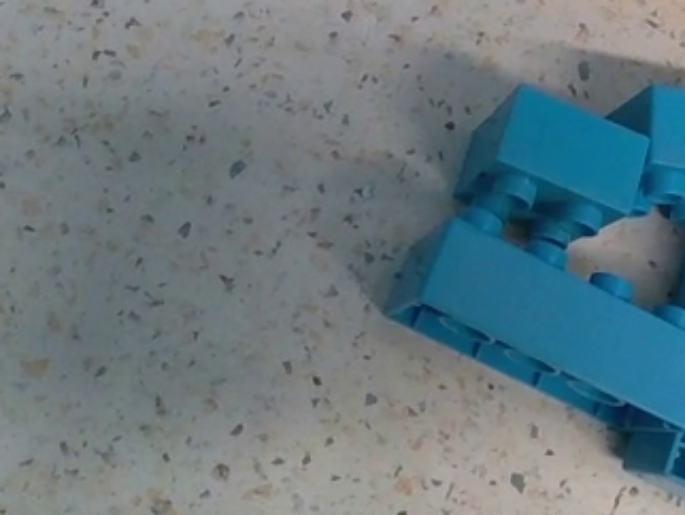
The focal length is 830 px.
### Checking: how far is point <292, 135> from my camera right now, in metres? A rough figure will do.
about 0.20 m

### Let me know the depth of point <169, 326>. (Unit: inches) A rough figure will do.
about 7 in

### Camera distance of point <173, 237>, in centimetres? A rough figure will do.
about 19 cm

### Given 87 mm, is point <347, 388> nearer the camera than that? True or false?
false

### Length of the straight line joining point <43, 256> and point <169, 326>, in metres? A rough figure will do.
about 0.03 m

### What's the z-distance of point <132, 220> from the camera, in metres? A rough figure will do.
about 0.19 m

